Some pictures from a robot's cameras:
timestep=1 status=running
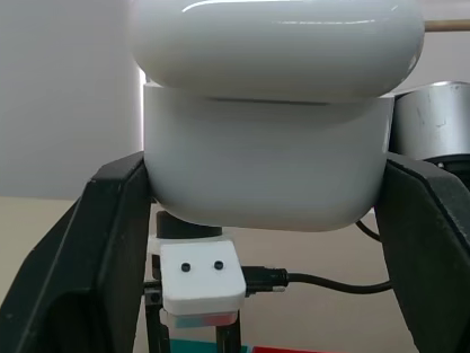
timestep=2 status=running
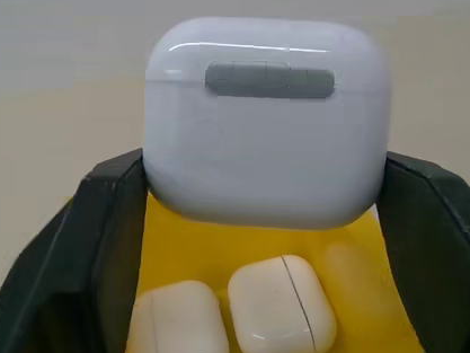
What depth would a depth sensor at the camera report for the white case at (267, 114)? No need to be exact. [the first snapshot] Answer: 8 centimeters
